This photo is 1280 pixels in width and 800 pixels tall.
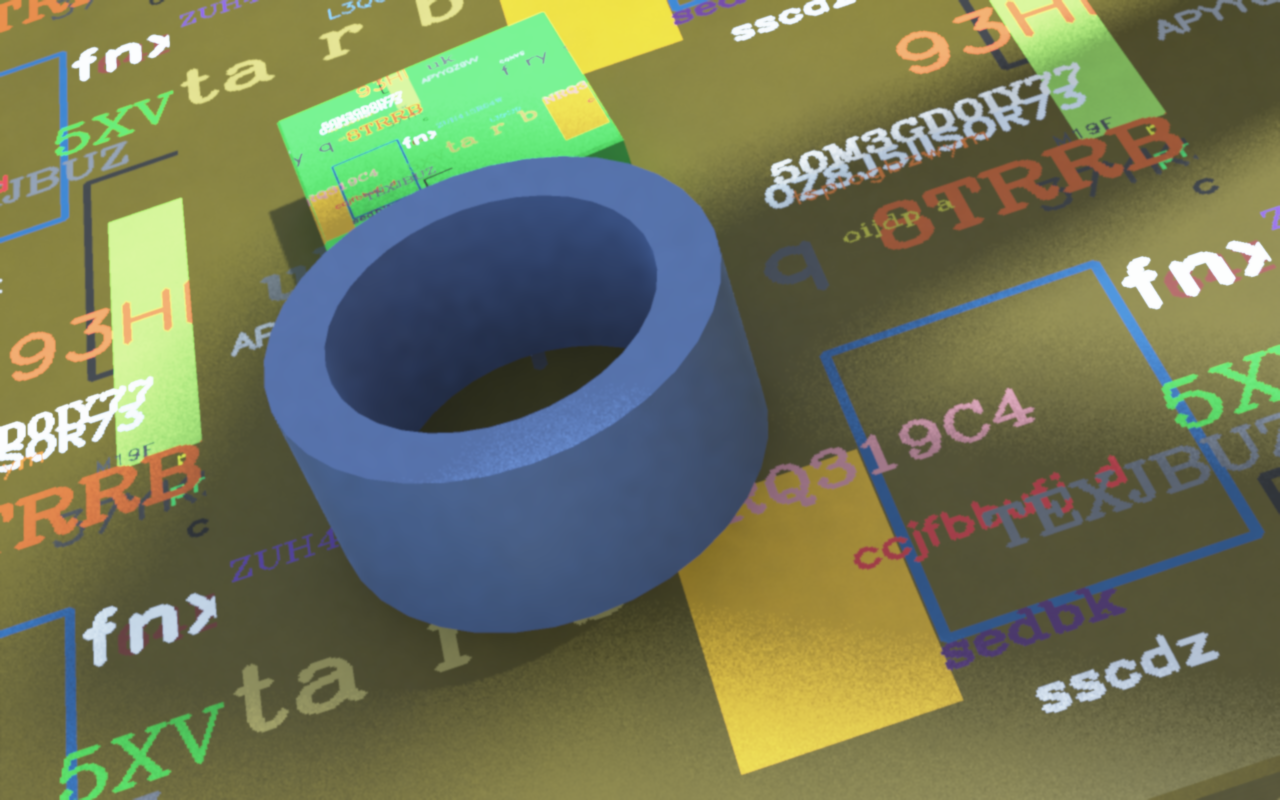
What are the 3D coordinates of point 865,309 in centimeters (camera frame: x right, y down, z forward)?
(5.4, -2.2, 52.0)

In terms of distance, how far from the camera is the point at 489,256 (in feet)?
1.695

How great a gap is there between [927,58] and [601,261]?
0.418ft

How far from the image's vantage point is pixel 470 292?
0.522 metres

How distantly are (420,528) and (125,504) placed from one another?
0.378 ft

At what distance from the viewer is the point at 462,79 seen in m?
0.586

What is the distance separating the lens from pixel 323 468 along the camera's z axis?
45.8cm

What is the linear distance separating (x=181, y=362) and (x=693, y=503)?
171 mm

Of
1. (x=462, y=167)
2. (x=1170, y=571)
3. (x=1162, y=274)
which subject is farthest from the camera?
(x=462, y=167)

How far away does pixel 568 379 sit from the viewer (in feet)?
1.734

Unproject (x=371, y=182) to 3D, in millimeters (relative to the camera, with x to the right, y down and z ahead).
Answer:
(-69, -56, 562)

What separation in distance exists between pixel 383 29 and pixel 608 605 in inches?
10.22

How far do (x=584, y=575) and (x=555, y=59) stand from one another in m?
0.174

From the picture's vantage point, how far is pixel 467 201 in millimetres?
509

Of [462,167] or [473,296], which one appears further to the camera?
[462,167]

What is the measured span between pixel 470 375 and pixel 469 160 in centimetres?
6.0

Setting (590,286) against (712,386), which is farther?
(590,286)

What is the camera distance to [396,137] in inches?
22.60

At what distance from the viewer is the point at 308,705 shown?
0.474m

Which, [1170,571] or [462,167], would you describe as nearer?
[1170,571]

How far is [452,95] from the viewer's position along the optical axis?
58.1 cm

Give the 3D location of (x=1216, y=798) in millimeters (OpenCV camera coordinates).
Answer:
(107, 74, 405)

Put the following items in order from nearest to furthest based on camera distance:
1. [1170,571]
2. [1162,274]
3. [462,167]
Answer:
1. [1170,571]
2. [1162,274]
3. [462,167]
